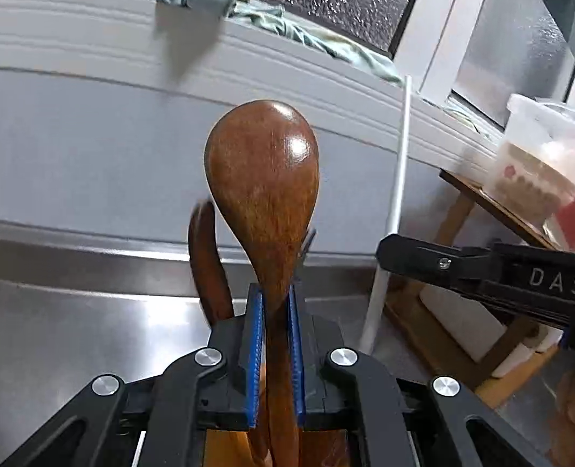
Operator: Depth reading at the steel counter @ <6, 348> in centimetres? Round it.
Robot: 18cm
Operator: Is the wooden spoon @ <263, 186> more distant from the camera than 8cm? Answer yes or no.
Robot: yes
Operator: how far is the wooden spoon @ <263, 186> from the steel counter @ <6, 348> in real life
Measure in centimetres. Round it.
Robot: 24cm
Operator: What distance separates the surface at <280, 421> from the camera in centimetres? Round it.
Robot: 11cm
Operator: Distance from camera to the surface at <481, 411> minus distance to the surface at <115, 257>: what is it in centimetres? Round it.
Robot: -20cm
